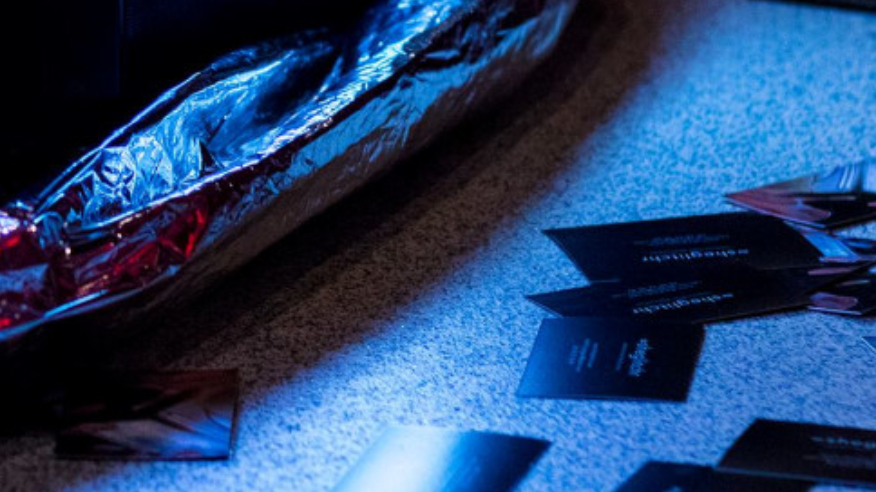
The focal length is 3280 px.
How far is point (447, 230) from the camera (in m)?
1.11
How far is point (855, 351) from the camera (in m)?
1.00
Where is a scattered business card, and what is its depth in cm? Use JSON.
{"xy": [869, 456], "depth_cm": 93.5}
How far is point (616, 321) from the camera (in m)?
1.03
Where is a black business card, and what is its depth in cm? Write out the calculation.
Pixel: (681, 297)
Endpoints: (527, 299), (808, 290)
Apparent size = sqrt((808 - 527)^2 + (299 - 290)^2) = 281 px
Actual size ≈ 8.9 cm
Depth = focal length * actual size / apparent size = 3280 * 8.9 / 281 = 103.9 cm
